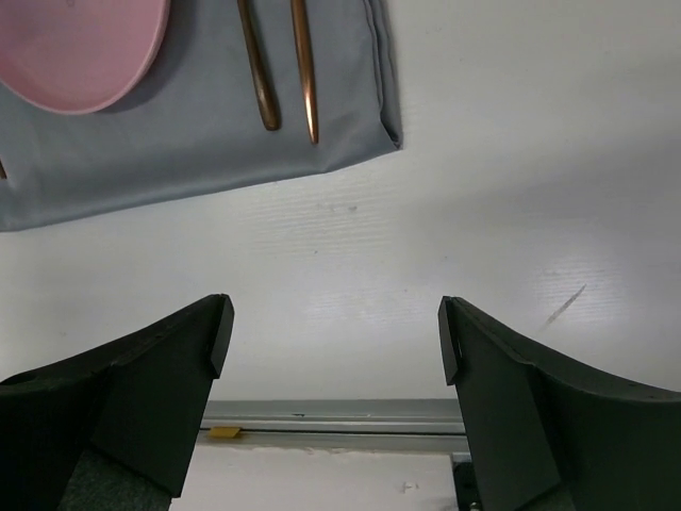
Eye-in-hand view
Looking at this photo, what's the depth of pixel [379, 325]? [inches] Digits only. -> 13.2
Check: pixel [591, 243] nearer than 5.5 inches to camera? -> No.
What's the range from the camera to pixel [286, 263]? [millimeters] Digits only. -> 341
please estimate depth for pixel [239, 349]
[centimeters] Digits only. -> 38.0
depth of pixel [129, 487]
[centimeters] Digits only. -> 8.8
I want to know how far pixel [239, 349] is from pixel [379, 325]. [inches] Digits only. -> 5.3
